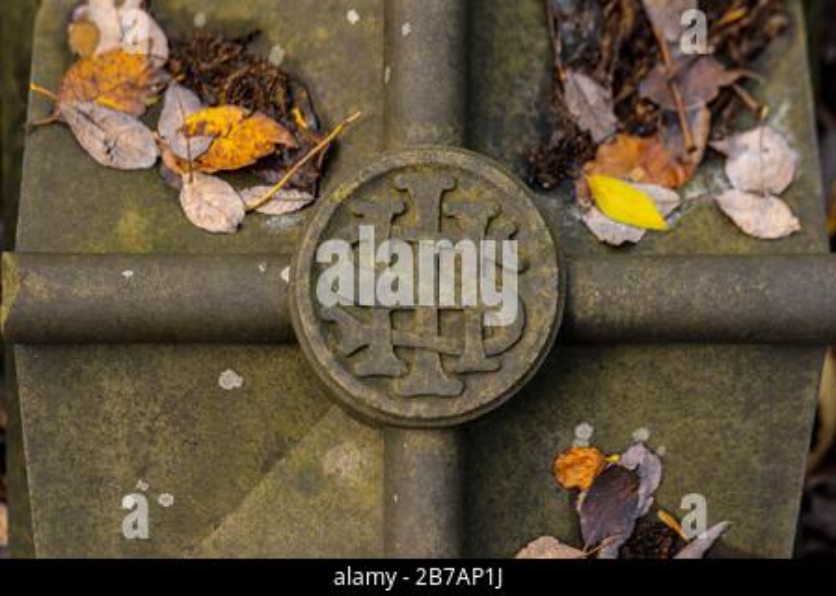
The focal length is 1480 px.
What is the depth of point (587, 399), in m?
0.912
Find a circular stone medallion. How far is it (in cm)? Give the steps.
Position in the image: (427, 289)
Edge pixels: (367, 416), (483, 159)
Span in pixels = √((483 − 367)² + (416 − 159)²) = 282 px
Real span ≈ 16.3 cm
Distance = focal length × real span / span in pixels = 1480 × 16.3 / 282 = 85.5 cm
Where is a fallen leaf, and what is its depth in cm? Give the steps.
Position in the image: (237, 136)
Edge pixels: (183, 129), (295, 138)
Span in pixels = √((295 − 183)² + (138 − 129)²) = 112 px
Real span ≈ 6.8 cm
Distance = focal length × real span / span in pixels = 1480 × 6.8 / 112 = 89.9 cm
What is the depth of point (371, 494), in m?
0.906
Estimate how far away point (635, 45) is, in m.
0.934
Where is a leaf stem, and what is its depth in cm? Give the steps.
Position in the image: (674, 90)
Edge pixels: (654, 25), (691, 151)
Span in pixels = √((691 − 654)² + (151 − 25)²) = 131 px
Real span ≈ 8.3 cm
Distance = focal length × real span / span in pixels = 1480 × 8.3 / 131 = 93.8 cm
